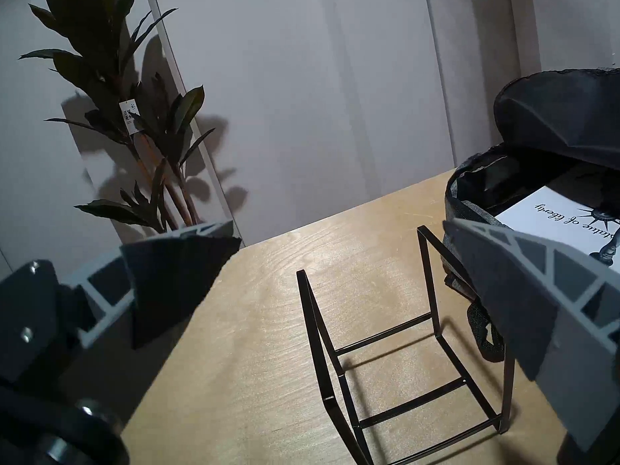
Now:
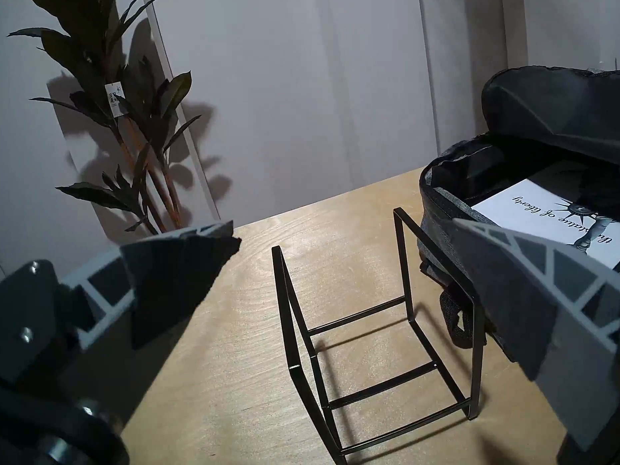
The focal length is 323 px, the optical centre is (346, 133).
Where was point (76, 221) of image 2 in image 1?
[95, 237]
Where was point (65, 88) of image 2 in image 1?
[79, 107]
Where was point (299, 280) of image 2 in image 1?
[322, 297]
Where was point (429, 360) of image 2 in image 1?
[458, 375]
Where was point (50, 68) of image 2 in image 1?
[63, 89]
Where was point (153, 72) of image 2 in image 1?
[166, 88]
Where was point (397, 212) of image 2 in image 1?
[421, 230]
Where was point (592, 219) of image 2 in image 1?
[616, 223]
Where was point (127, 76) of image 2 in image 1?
[140, 93]
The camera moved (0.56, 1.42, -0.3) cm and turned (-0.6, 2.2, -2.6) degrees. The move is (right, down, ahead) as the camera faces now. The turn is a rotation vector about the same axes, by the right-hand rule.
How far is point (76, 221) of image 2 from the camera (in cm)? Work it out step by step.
Match in image 1: (95, 237)
Lens distortion: too large to triangulate
Depth by eye ≈ 144.3 cm
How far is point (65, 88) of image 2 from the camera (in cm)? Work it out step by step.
Match in image 1: (79, 107)
Lens distortion: too large to triangulate
Depth by eye ≈ 118.9 cm
